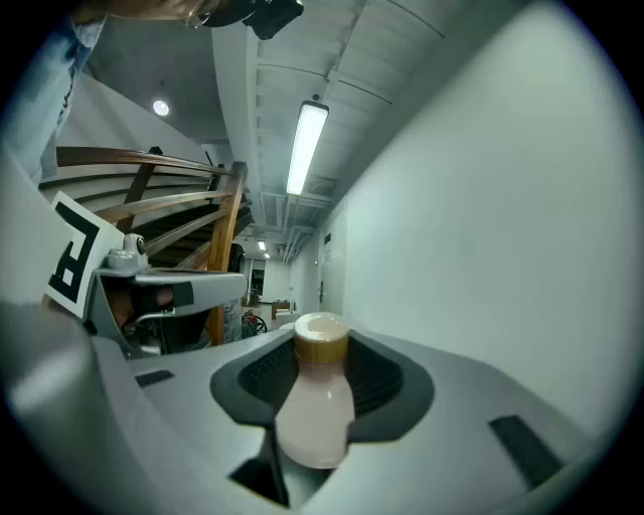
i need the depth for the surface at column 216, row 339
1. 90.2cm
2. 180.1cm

1

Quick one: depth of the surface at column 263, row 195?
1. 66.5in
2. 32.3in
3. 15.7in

1

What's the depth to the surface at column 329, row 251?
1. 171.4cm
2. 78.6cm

1

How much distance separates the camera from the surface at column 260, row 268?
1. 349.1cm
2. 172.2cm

1

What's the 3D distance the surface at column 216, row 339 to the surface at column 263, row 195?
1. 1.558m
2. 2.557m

1

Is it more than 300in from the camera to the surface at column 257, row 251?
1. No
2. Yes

1

